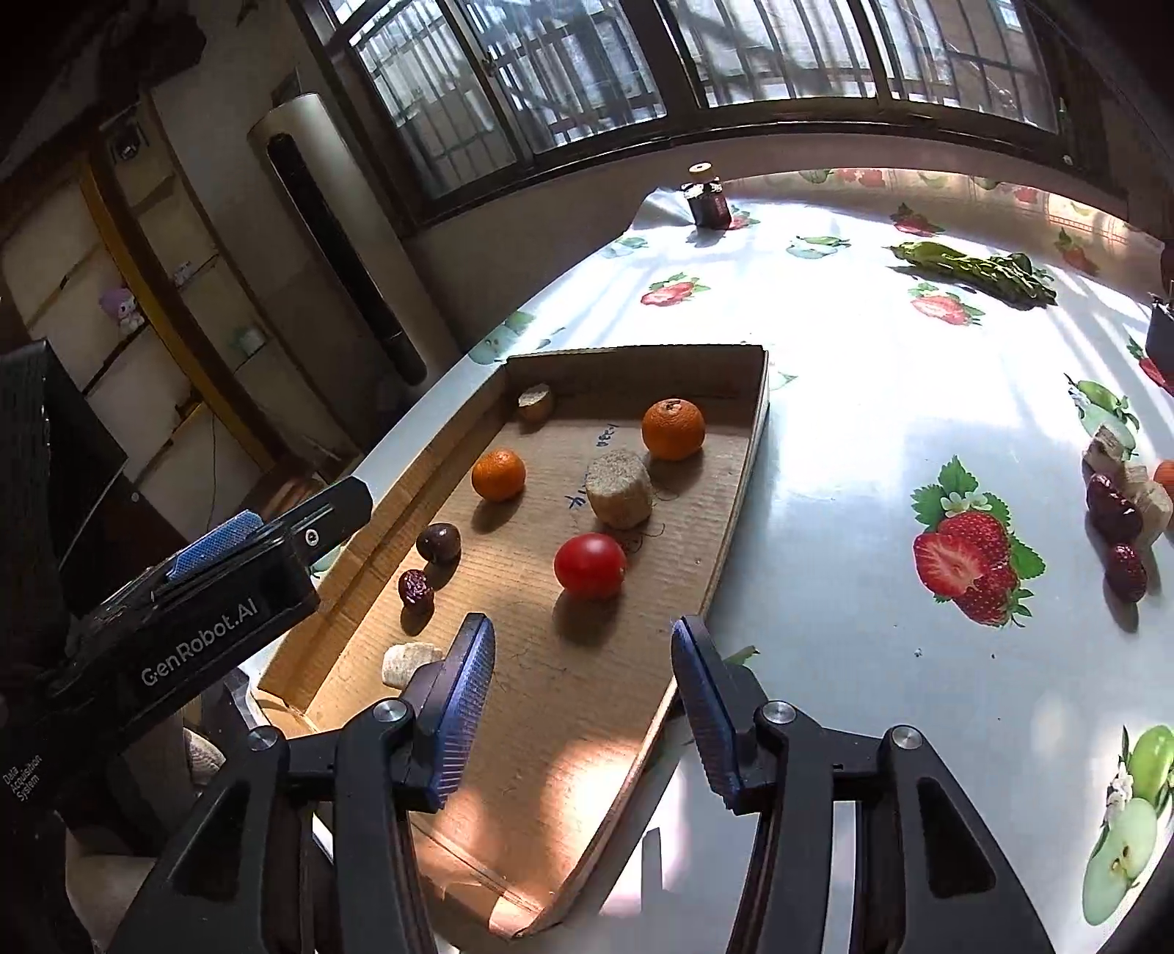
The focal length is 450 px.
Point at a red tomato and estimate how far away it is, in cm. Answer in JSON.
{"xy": [588, 565], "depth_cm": 19.1}
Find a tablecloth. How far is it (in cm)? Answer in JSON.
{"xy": [845, 455], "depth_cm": 20.9}
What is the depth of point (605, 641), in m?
0.189
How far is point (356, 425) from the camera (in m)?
1.899
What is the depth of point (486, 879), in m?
0.129
